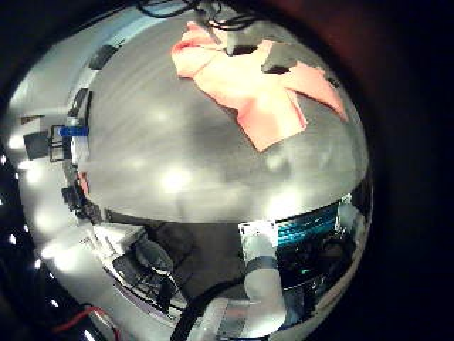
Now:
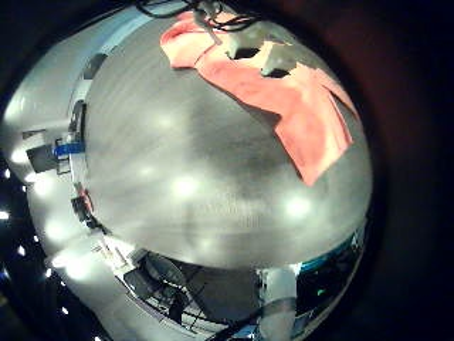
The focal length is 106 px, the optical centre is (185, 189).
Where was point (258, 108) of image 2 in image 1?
[227, 107]
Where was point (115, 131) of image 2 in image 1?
[126, 116]
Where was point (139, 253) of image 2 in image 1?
[130, 240]
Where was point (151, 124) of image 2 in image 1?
[158, 113]
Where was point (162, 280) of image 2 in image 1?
[150, 267]
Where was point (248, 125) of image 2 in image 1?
[221, 117]
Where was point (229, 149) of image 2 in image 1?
[208, 131]
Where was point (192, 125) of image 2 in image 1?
[187, 116]
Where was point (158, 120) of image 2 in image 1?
[164, 110]
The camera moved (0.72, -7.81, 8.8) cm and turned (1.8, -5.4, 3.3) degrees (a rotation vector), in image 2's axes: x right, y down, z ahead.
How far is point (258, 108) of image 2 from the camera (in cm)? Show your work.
In image 1: (227, 107)
Lens distortion: too large to triangulate
Depth by eye ≈ 9.2 cm
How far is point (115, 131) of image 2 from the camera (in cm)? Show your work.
In image 1: (126, 116)
Lens distortion: too large to triangulate
Depth by eye ≈ 27.6 cm
